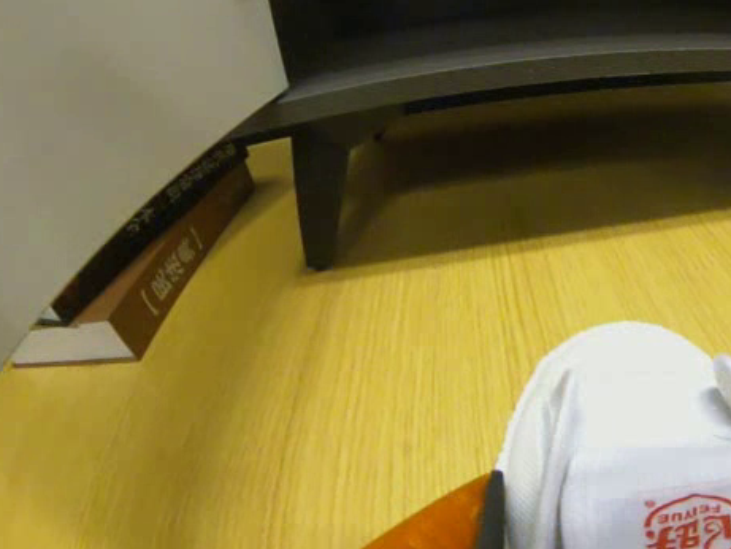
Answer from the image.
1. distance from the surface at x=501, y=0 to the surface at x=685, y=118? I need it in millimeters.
226mm
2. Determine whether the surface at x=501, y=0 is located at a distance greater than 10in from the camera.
Yes
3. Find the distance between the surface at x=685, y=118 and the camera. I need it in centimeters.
38.6cm
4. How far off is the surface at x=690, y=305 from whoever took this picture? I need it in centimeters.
20.4cm
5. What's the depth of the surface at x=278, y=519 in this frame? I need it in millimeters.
192mm
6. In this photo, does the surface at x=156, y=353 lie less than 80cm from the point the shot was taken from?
Yes
